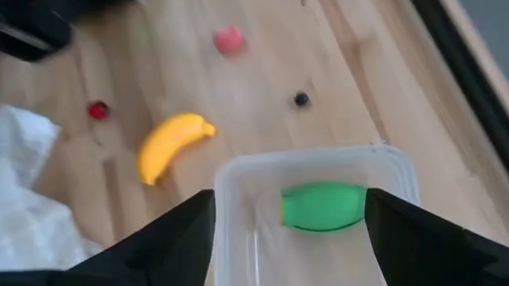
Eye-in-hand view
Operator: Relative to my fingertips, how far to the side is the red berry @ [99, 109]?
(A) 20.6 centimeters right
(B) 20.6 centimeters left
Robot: (B)
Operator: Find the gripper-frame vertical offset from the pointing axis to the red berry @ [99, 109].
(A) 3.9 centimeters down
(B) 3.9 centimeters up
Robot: (A)
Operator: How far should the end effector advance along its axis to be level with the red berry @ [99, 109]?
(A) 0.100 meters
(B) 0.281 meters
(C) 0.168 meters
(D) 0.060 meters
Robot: (B)
